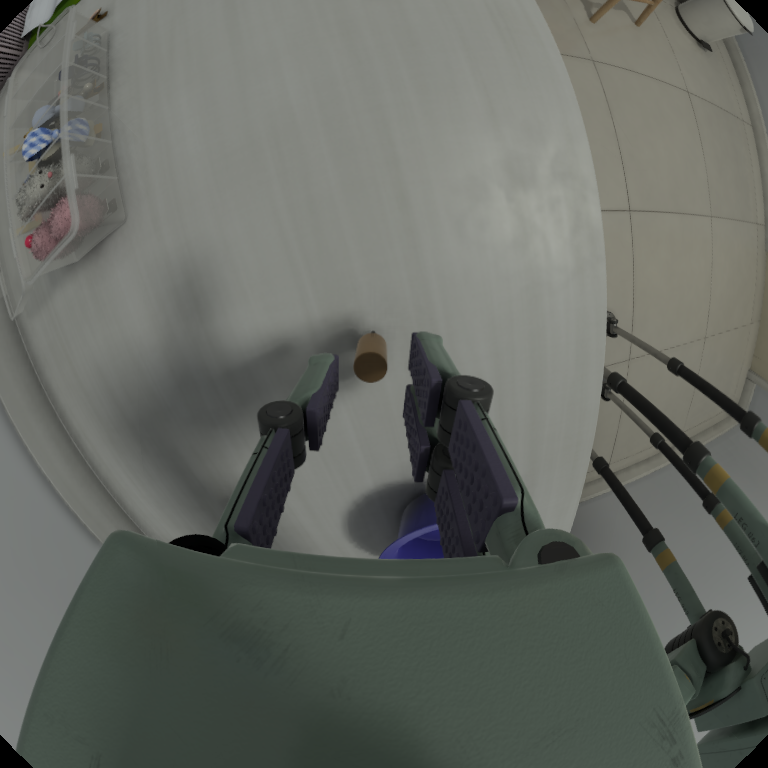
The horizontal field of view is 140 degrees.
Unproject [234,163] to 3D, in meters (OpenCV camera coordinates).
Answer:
(-0.095, -0.140, 0.148)

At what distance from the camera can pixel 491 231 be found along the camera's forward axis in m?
0.173

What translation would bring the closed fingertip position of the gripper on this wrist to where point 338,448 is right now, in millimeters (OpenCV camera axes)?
(-32, 49, 118)

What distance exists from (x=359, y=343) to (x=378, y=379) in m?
0.026

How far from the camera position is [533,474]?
0.268 metres

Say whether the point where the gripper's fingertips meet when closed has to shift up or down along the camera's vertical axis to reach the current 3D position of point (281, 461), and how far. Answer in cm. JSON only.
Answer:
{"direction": "down", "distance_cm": 1.8}

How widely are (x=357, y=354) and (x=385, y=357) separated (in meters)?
0.014

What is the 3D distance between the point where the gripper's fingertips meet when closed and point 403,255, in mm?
98

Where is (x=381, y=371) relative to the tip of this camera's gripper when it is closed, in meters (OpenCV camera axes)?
(0.004, -0.010, 0.025)

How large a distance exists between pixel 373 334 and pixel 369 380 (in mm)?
31

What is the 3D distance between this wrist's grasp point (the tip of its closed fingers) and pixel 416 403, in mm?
19

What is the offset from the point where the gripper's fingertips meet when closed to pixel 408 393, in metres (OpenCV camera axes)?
(0.016, 0.001, 0.013)

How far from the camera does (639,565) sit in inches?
33.90

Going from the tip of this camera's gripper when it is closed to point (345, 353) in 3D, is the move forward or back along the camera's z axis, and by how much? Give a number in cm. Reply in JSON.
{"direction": "forward", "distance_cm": 8.0}

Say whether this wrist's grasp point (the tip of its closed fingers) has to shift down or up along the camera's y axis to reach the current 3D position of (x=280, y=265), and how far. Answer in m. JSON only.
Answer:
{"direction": "up", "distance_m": 0.079}

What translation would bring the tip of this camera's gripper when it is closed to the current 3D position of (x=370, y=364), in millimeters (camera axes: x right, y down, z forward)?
(-2, -13, 23)

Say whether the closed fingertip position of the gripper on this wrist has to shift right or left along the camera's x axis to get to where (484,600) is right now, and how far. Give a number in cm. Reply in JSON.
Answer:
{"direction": "right", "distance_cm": 1.7}

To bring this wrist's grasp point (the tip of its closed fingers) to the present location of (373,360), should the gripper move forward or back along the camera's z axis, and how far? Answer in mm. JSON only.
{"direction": "forward", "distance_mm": 22}

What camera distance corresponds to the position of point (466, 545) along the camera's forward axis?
7.0 cm

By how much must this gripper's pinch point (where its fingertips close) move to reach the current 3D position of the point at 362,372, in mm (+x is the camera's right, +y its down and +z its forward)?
(-6, -9, 25)
